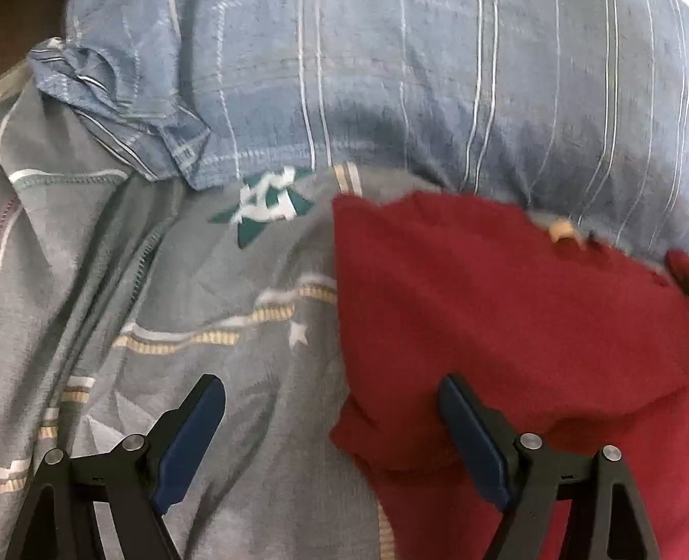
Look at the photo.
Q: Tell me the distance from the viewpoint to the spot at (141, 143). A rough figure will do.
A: Around 22 centimetres
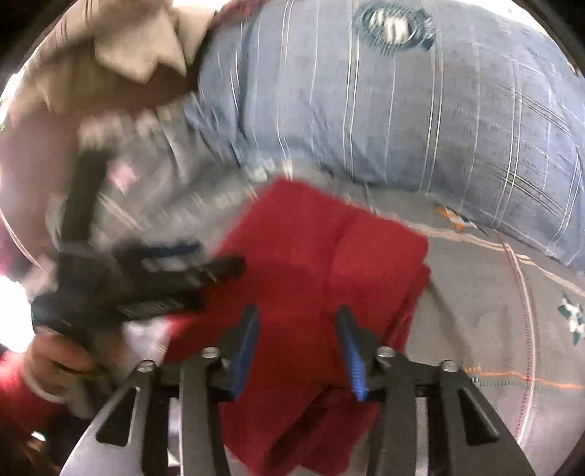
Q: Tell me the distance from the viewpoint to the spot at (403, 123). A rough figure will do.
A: Around 31 centimetres
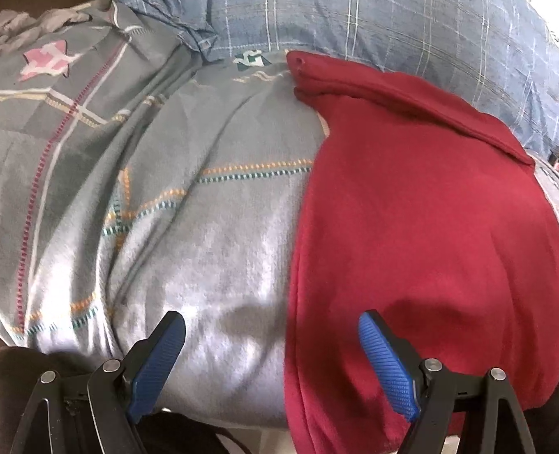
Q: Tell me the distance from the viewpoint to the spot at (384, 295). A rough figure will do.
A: Around 13 centimetres
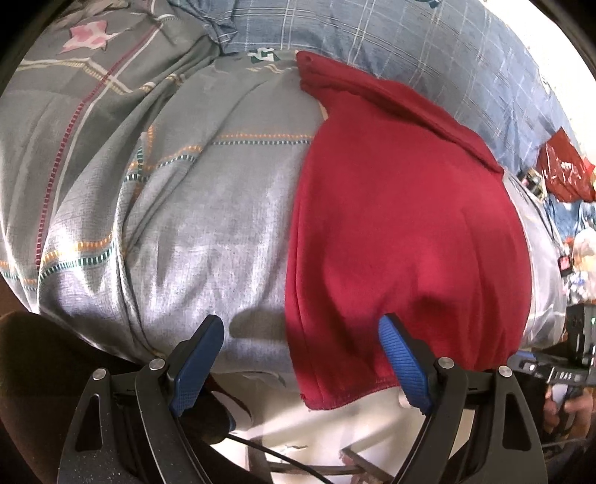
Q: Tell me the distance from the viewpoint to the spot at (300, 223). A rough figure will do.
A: Around 14 centimetres
